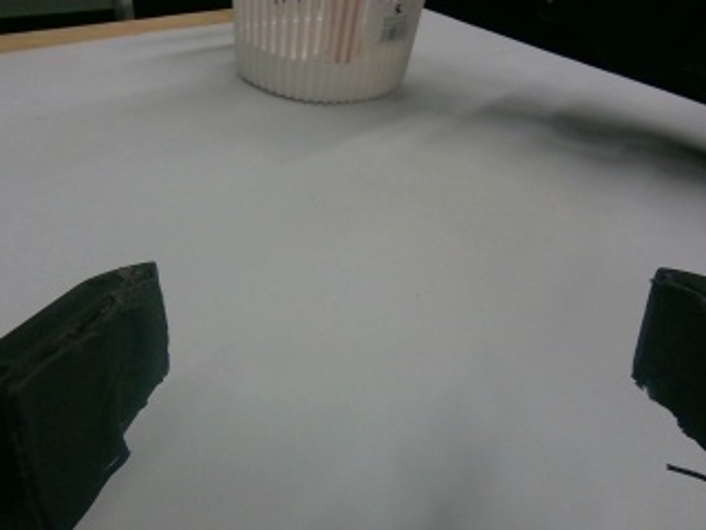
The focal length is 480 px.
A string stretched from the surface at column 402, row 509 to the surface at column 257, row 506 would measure 44 mm.
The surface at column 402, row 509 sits 146 mm from the camera.
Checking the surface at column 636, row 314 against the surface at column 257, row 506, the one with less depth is the surface at column 257, row 506.
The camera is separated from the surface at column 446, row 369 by 190 mm.
